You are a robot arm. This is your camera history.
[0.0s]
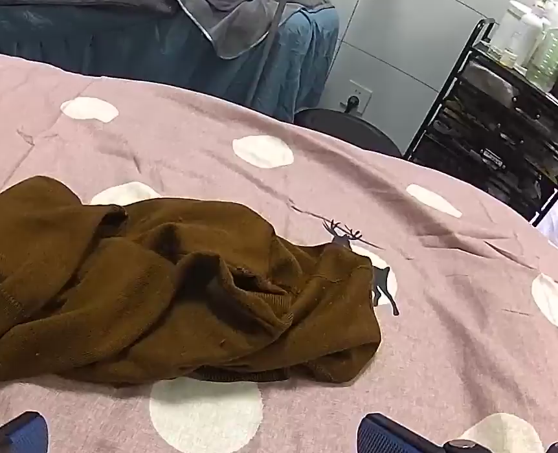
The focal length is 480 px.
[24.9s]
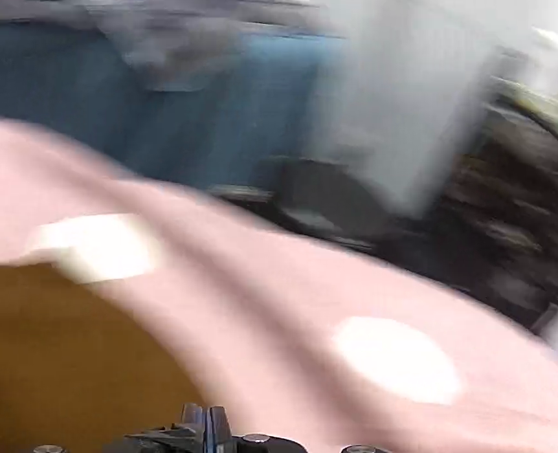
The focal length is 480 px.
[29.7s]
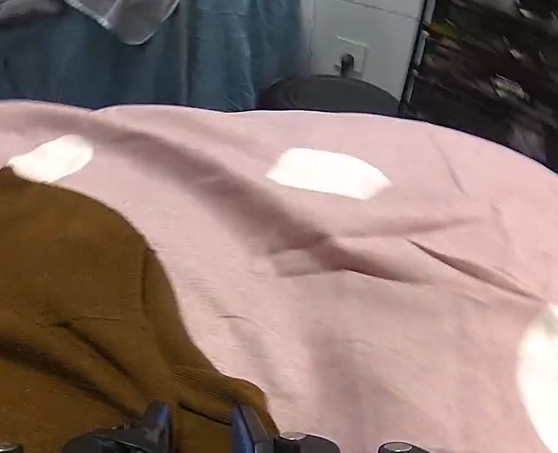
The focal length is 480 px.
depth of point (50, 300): 0.159 m
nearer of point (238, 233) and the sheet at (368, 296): The sheet at (368, 296)
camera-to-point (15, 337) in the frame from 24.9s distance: 0.190 m
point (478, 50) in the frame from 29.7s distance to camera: 0.698 m
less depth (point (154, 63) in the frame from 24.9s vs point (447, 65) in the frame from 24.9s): Point (154, 63) in the frame from 24.9s
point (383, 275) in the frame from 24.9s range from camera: 0.298 m
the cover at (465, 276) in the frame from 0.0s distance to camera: 0.396 m
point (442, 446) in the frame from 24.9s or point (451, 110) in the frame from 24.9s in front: Point (442, 446) in the frame from 24.9s
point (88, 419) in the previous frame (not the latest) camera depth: 0.168 m
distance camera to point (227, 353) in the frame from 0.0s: 0.251 m
